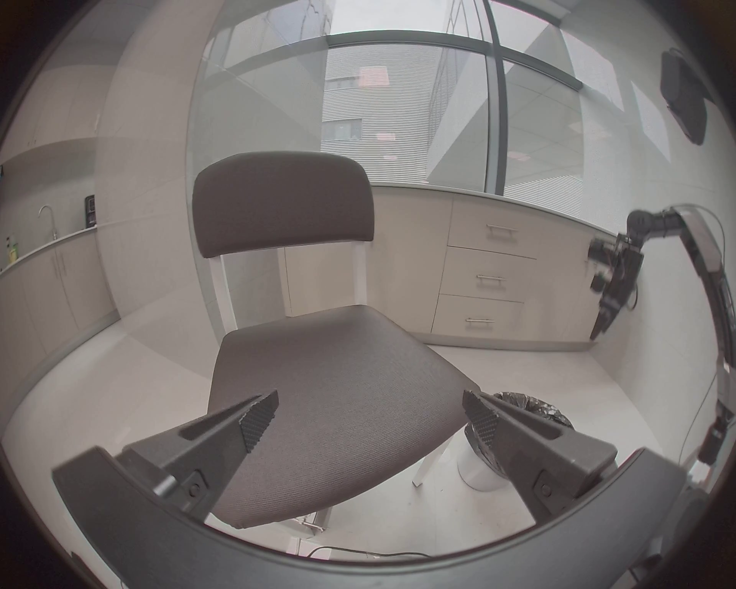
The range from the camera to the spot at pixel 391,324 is 16.8 in.
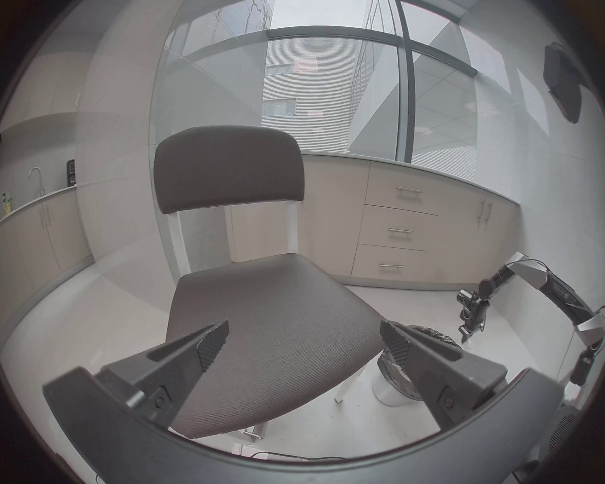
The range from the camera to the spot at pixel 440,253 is 32.6 in.
